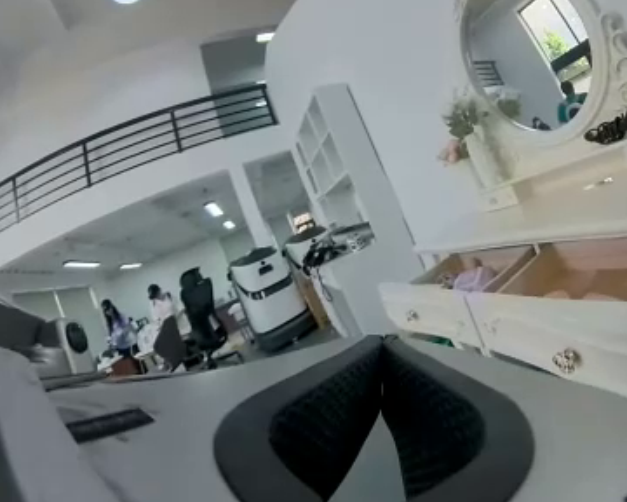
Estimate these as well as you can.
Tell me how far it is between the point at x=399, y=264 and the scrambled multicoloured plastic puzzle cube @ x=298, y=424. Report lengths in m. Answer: no scrambled multicoloured plastic puzzle cube visible
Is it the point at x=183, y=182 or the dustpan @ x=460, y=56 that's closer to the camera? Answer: dustpan not found
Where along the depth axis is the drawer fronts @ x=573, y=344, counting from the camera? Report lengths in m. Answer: 0.22
